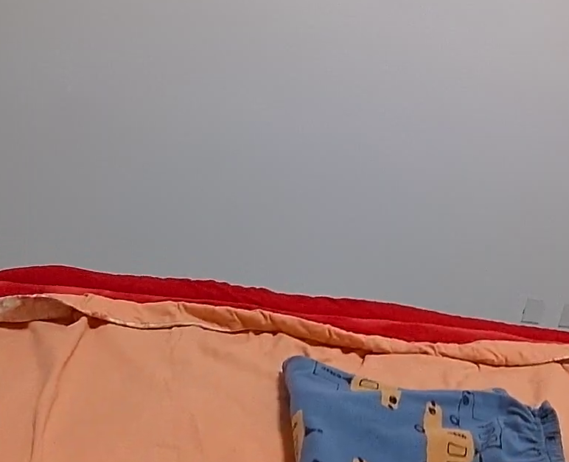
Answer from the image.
What's the camera's distance to point 362,286? -> Approximately 163.0 centimeters.
Which is nearer to us in this shot, point 368,362 or point 325,461? -> That's point 325,461.
Between point 158,362 and point 444,447, which is nearer the lens? -> That's point 444,447.
Give the 3D distance separating point 158,362 and point 368,362. -> Somewhere around 21.3 centimeters.
How much distance separates the camera from point 402,164? -> I'd estimate 156.8 centimeters.
Point 325,461 is how far from point 444,447? -> I'd say 10.0 centimeters.
Depth reading at point 471,96? -> Maybe 155.1 centimeters.
